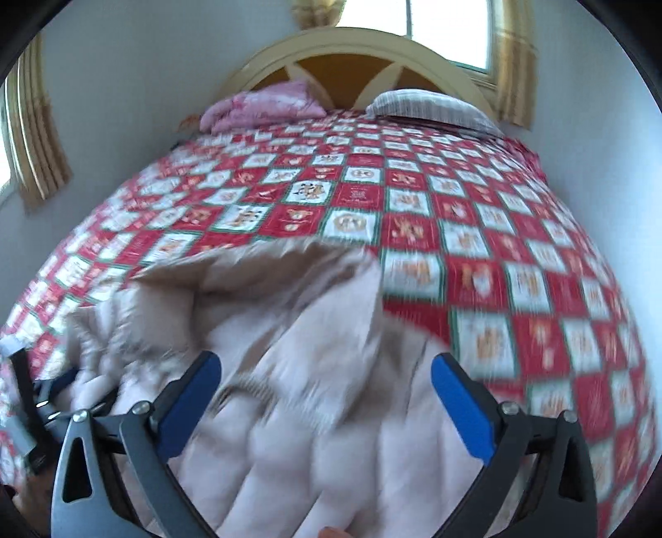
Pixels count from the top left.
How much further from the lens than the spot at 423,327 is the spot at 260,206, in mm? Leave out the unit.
181
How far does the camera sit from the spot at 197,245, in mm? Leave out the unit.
364
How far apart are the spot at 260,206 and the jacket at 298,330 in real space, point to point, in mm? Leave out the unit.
304
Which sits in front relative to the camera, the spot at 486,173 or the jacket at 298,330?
jacket at 298,330
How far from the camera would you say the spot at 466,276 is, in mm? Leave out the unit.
292
